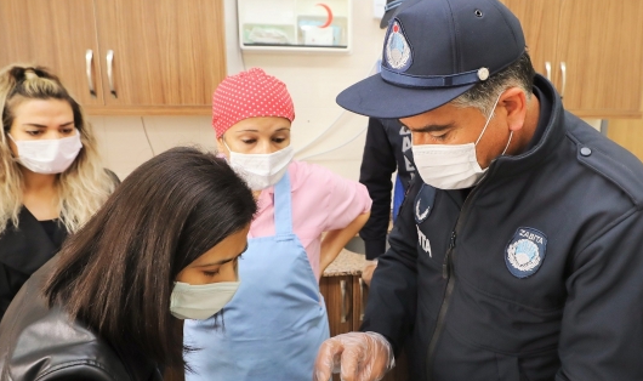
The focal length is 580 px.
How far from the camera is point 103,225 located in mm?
898

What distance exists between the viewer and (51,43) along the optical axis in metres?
2.29

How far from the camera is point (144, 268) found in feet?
2.77

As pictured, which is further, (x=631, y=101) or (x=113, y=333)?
(x=631, y=101)

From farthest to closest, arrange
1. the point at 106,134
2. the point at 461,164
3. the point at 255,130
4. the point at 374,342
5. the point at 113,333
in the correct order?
the point at 106,134 > the point at 255,130 > the point at 374,342 > the point at 461,164 > the point at 113,333

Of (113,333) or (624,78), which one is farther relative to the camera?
(624,78)

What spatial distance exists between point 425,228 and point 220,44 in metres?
1.44

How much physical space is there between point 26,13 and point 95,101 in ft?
1.19

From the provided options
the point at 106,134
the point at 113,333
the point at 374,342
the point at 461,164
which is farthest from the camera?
the point at 106,134

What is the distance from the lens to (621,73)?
2572 millimetres

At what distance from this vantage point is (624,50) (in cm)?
255

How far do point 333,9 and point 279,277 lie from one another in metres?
1.62

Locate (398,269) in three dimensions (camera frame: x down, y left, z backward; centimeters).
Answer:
(20, -20, -144)

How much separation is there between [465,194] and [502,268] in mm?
188

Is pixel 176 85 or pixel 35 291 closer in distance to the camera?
pixel 35 291

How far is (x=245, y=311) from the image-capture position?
151 cm

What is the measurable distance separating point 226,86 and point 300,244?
0.47m

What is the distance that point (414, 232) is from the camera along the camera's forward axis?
143 cm

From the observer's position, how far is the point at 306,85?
9.29 feet

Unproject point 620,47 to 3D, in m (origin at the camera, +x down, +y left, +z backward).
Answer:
(-0.65, -1.37, -2.54)

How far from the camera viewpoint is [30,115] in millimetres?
1737

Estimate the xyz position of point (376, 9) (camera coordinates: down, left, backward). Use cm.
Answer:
(-85, -27, -275)

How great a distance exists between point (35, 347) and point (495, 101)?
0.79 meters
